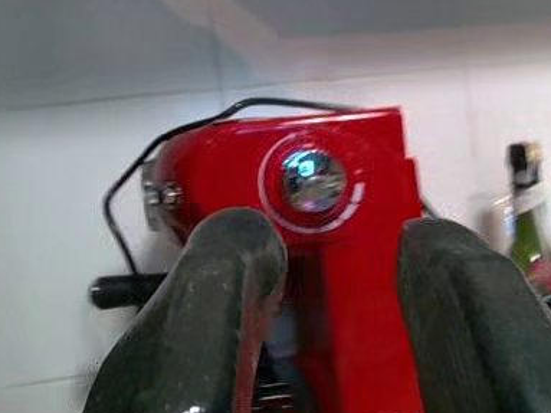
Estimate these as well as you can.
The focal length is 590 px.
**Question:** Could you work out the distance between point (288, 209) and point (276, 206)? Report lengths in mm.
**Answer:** 9

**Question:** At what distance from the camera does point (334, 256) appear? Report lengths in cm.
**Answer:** 43.6

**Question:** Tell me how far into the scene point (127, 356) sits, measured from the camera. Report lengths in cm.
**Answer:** 6.4

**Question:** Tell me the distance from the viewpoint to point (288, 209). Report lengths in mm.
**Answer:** 422

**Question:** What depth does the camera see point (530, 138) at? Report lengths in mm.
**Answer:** 678

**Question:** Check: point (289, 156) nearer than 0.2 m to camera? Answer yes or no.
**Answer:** No.

